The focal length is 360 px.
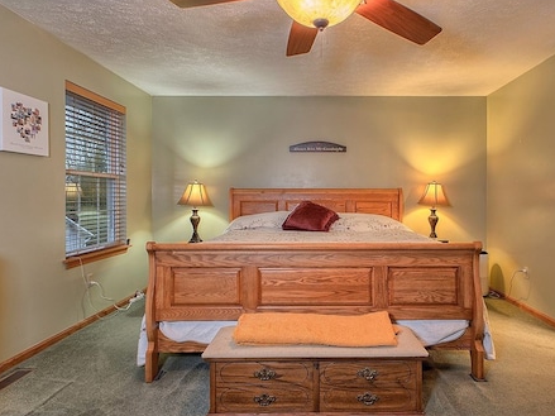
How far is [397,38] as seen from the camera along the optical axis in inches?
103

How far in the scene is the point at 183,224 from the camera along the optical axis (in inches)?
176

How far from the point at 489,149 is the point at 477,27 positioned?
78.9 inches

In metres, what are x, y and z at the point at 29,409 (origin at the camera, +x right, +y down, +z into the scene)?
(-1.28, 1.05, 2.07)

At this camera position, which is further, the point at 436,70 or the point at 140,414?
the point at 436,70

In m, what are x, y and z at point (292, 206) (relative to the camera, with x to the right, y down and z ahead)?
(0.19, -0.02, 4.14)

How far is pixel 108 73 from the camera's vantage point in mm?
3625

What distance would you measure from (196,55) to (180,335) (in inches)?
87.7

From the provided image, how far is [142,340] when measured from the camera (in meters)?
2.29

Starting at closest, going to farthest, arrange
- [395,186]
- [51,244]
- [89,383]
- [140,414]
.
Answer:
[140,414]
[89,383]
[51,244]
[395,186]

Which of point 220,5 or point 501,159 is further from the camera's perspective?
point 501,159

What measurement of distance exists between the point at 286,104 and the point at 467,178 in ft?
7.60

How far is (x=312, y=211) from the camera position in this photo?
361 cm

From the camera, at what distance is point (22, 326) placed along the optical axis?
2675 millimetres

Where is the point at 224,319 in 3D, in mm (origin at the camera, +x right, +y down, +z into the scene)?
(-297, 649, 2166)

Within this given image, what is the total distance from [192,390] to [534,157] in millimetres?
3403

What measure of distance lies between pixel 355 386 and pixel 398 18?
72.0 inches

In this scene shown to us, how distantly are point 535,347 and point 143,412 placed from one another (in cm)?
265

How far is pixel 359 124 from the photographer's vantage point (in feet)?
13.6

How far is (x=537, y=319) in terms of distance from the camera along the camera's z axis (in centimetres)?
303

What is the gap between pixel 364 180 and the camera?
4151 mm

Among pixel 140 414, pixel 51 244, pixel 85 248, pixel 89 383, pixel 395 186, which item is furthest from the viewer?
pixel 395 186

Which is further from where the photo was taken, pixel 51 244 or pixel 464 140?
pixel 464 140
